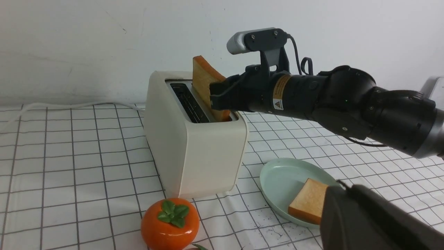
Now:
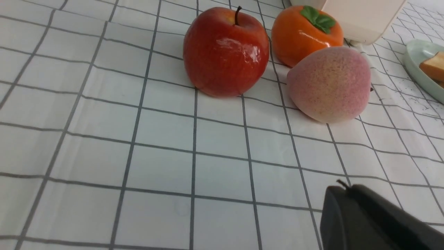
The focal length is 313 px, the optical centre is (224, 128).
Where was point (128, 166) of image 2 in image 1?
out of view
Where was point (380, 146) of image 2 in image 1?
out of view
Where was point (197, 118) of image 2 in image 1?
out of view
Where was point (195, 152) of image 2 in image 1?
out of view
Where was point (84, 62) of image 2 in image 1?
out of view
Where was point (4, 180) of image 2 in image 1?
out of view
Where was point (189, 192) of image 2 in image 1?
out of view
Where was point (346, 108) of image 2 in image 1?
out of view
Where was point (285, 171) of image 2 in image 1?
out of view
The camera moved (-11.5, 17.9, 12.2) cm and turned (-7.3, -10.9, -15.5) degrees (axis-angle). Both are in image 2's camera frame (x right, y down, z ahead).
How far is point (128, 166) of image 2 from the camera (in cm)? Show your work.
Same point in image 1: out of view, so can't triangulate
Depth by eye ≈ 21.2 cm
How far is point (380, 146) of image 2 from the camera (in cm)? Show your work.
Same point in image 1: out of view, so can't triangulate
Depth by eye ≈ 32.1 cm
